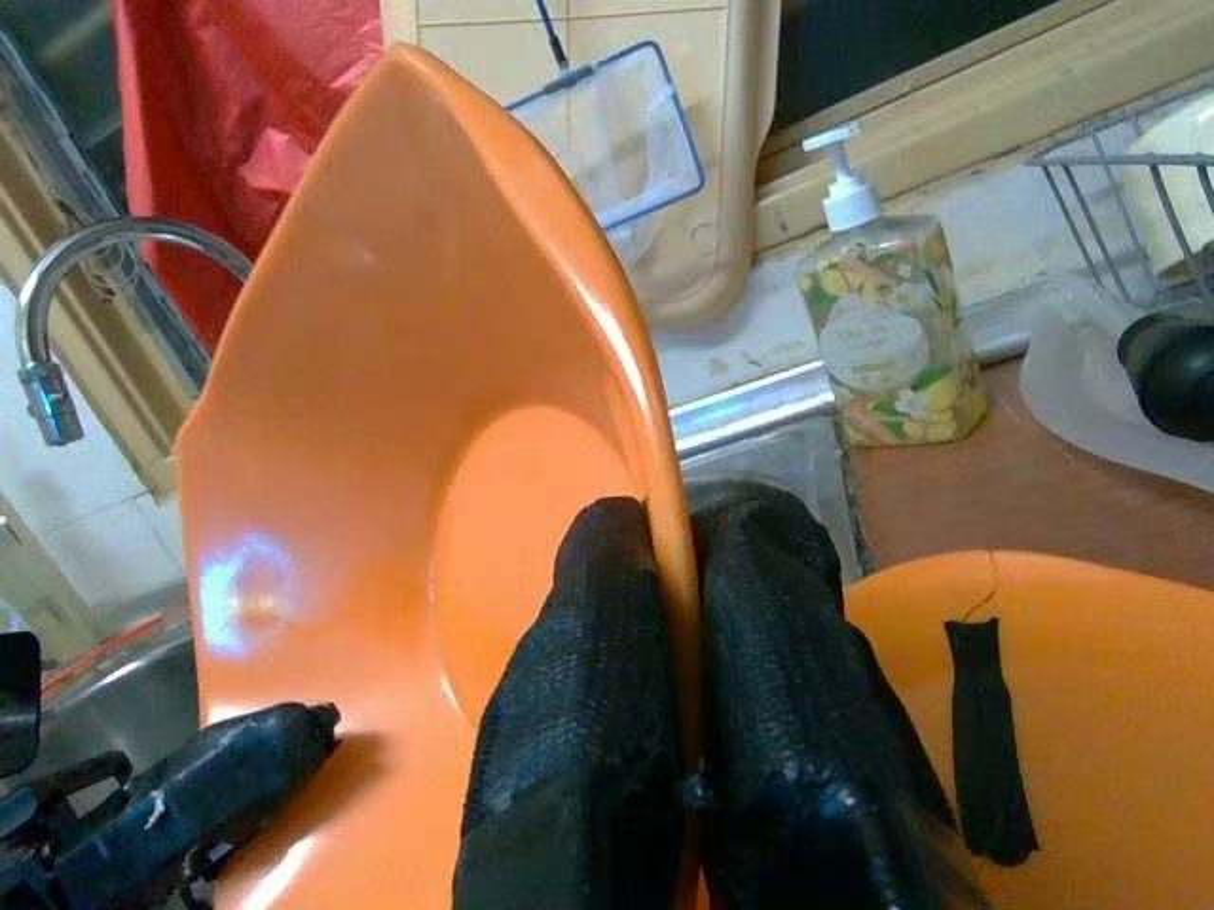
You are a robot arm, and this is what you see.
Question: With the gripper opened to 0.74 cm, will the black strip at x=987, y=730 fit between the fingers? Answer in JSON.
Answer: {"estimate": false}

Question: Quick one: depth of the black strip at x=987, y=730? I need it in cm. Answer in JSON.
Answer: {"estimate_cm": 23.7}

